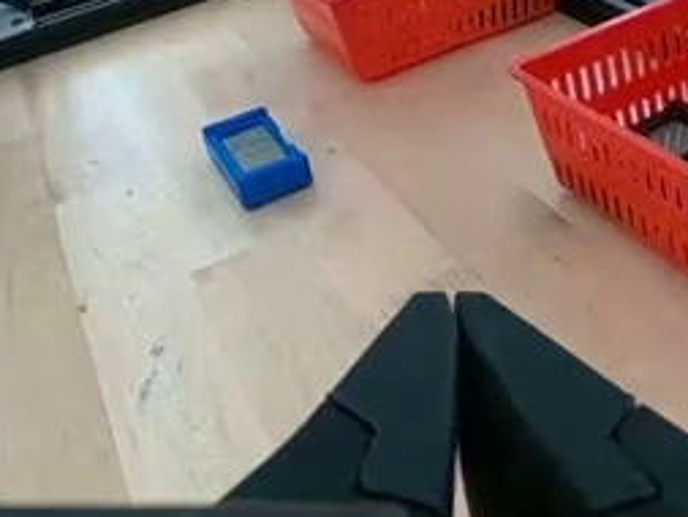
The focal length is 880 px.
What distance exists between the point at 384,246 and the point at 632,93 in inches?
4.87

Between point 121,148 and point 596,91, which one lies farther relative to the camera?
point 121,148

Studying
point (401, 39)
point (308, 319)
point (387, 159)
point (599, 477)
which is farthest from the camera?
point (401, 39)

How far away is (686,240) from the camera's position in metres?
0.30

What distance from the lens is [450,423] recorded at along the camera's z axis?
7.2 cm

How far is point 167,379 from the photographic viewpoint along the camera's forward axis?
0.33 metres

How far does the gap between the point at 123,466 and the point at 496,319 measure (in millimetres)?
231

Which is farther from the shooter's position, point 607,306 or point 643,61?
point 643,61

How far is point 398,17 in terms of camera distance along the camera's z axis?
0.46 meters

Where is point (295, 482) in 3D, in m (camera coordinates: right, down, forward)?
(-0.003, 0.015, 0.062)

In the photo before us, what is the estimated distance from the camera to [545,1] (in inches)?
19.16

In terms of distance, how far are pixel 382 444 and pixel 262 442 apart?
0.767ft

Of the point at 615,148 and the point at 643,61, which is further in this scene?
the point at 643,61

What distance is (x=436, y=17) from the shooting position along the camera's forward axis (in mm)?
464

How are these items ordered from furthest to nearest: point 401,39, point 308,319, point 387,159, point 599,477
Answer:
point 401,39, point 387,159, point 308,319, point 599,477

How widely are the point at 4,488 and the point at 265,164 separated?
17.7cm

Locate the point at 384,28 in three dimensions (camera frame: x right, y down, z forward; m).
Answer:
(0.022, -0.121, 0.457)

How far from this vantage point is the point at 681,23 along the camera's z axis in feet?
1.19

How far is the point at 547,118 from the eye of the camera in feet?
1.11

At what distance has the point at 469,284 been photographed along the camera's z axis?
1.105 feet

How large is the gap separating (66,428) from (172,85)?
26.7cm

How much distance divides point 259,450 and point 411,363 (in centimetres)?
21.9

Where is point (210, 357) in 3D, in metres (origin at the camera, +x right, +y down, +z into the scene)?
(-0.049, 0.036, 0.333)
